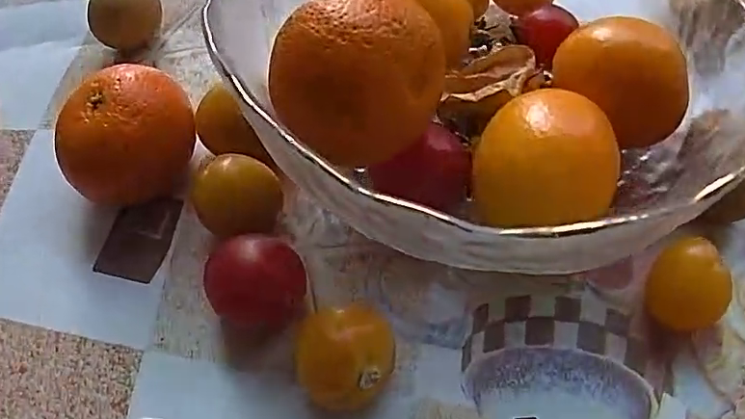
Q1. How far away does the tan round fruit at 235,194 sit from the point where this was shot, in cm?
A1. The camera is 13.6 centimetres from the tan round fruit at 235,194.

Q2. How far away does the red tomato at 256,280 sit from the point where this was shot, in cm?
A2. The camera is 12.7 centimetres from the red tomato at 256,280.

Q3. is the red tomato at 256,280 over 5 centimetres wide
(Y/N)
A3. N

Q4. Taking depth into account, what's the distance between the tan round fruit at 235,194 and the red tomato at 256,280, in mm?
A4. Estimated: 23 millimetres.

